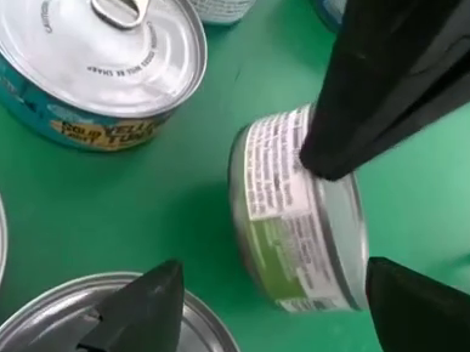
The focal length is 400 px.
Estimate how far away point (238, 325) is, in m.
0.176
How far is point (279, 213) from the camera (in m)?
0.132
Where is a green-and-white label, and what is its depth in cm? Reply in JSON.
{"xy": [300, 225], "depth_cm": 13.1}
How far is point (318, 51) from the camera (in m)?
0.271
